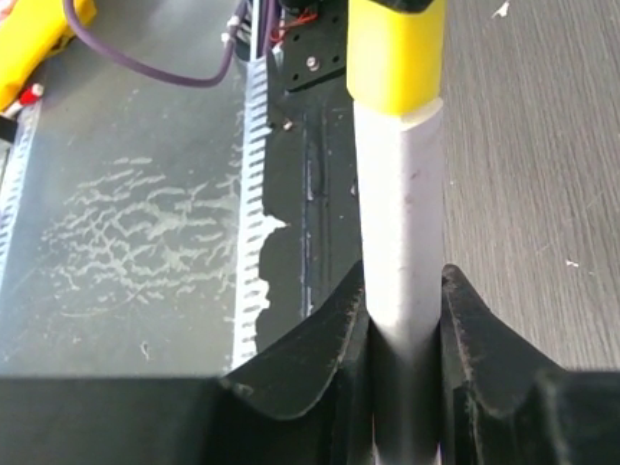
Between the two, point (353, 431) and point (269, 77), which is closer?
point (353, 431)

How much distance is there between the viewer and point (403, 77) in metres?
0.076

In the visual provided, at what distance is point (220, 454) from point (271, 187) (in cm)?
45.5

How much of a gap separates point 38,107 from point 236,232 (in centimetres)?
42.3

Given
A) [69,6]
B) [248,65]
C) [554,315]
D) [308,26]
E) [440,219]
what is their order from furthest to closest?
[248,65], [308,26], [69,6], [554,315], [440,219]

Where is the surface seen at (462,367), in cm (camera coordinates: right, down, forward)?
(2.1, 1.8, 8.2)

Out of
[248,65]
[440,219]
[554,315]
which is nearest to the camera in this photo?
[440,219]

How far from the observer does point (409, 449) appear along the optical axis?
115 millimetres

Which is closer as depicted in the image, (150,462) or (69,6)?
(150,462)

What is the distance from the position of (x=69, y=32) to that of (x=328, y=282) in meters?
0.526

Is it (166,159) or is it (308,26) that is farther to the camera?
(166,159)

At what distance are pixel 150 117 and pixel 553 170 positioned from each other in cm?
42.0

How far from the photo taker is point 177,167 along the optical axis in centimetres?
58.0

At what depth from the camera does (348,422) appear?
0.080 m

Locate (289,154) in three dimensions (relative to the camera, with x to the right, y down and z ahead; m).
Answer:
(-0.014, -0.061, 0.493)

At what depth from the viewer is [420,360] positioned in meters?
0.106

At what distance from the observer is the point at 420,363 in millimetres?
107

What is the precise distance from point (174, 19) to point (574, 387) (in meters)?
0.699

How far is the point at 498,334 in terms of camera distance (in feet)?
0.308

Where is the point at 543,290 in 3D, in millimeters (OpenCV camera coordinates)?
(130, 33, 333)

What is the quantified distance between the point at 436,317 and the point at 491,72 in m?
0.334

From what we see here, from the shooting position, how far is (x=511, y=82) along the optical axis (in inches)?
15.21

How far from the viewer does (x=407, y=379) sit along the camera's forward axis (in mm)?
107
